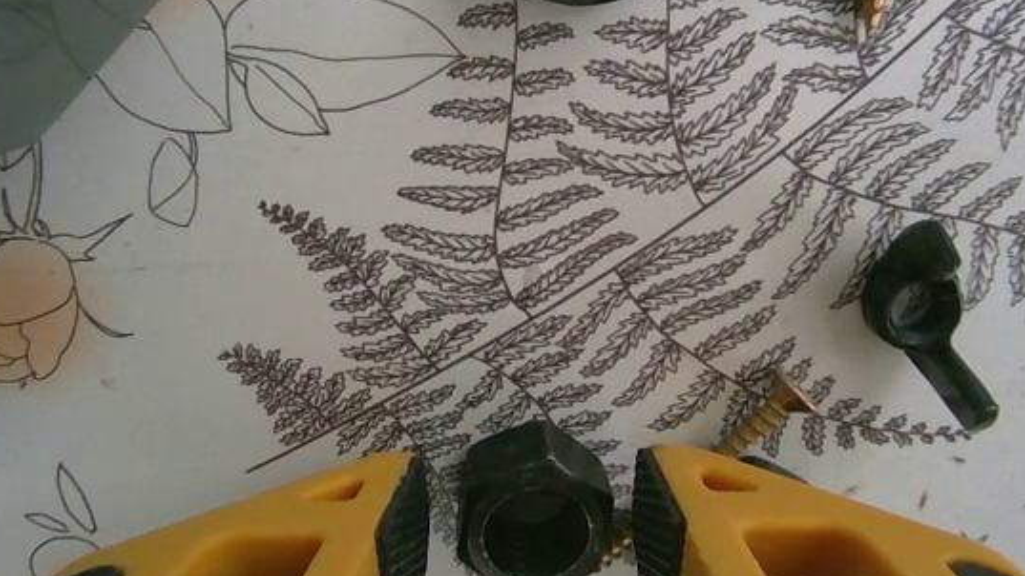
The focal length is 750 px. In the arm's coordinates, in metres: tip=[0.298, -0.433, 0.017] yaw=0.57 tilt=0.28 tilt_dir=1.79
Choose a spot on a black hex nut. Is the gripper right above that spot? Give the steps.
Black hex nut: pixel (539, 498)
Spot straight below the gripper: (531, 484)
Offset right in the image ≈ 0.001 m
Offset up in the image ≈ -0.003 m
Image right, in the arm's axes = (cos(yaw), sin(yaw)) = (cos(0.57), sin(0.57)) = (0.842, 0.540)
Image up, in the arm's axes = (-sin(yaw), cos(yaw)) = (-0.540, 0.842)
Move = offset right × image right + offset up × image up = 0.001 × (0.842, 0.540) + (-0.003) × (-0.540, 0.842) = (0.002, -0.002) m
Target = tip + move = (0.298, -0.433) + (0.002, -0.002) = (0.300, -0.435) m
Length of the move = √(0.002² + (-0.002)²) = 0.003 m
Lined up (within 0.02 m)? 0.003 < 0.02, so yes
